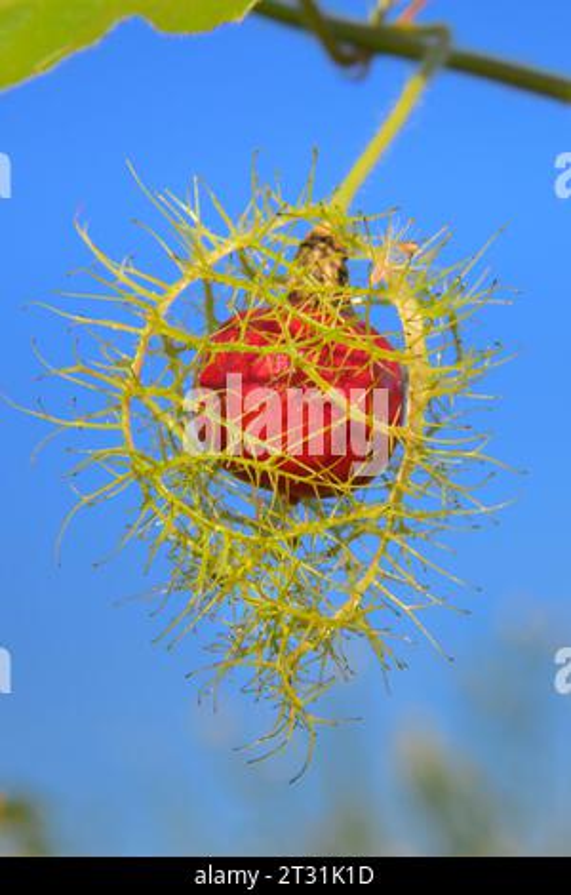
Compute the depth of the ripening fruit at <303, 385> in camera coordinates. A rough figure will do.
It's 21 cm away.

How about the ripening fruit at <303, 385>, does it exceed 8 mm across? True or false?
true

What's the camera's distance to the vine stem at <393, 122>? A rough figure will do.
Estimated at 21 cm.

